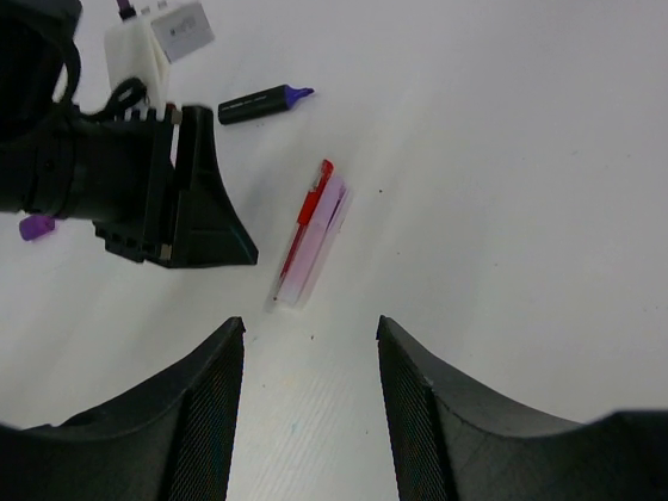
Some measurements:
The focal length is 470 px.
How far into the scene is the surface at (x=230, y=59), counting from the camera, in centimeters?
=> 50.7
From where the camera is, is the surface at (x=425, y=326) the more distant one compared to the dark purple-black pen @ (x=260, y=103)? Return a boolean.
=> false
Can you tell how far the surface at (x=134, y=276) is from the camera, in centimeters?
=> 42.9
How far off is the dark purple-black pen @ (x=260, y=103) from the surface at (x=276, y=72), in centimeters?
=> 5.2
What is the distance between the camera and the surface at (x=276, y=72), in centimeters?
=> 48.4
